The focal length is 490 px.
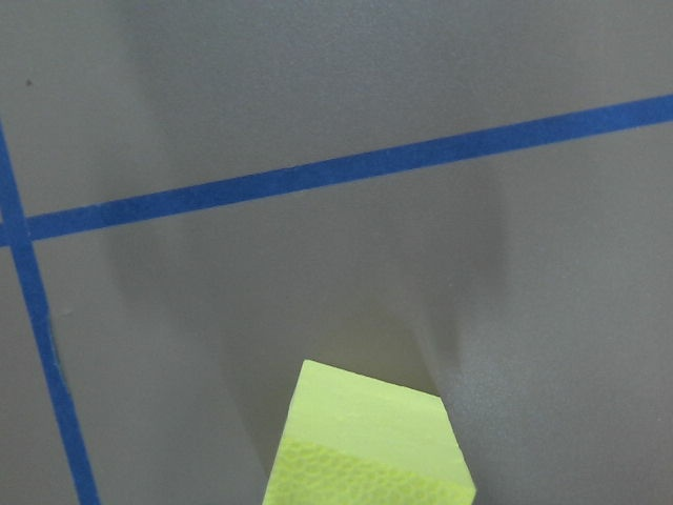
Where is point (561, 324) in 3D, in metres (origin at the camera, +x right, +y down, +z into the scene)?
(0.085, 0.028, 0.183)

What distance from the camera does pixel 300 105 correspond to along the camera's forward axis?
170 millimetres

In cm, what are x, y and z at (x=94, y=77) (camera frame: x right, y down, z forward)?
(-8.5, -6.1, 17.0)

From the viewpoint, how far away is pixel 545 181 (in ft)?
0.57

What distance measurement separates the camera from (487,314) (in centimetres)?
18.3

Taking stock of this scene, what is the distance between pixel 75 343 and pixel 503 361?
0.543 feet

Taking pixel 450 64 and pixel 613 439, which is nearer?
pixel 450 64

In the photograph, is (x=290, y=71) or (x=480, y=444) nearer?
(x=290, y=71)

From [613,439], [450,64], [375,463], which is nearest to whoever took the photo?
[375,463]

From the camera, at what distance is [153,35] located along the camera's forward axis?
0.17m

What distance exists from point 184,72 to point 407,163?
0.08 meters

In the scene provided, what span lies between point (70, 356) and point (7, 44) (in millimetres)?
116

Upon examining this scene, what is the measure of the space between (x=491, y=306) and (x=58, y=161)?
168 mm

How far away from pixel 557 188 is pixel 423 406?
9.2 cm

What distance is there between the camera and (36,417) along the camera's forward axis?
0.637 ft

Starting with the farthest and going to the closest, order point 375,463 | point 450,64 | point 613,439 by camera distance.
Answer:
point 613,439 > point 450,64 > point 375,463

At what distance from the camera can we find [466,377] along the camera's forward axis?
0.19 meters

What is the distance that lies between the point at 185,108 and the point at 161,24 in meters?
0.03

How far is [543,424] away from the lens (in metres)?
0.19

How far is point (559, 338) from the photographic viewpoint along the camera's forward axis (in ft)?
0.60

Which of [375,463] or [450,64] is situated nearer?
[375,463]

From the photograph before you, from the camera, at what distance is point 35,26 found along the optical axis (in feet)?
0.55

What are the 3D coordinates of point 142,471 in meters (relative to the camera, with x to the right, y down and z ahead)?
(-0.079, 0.090, 0.198)
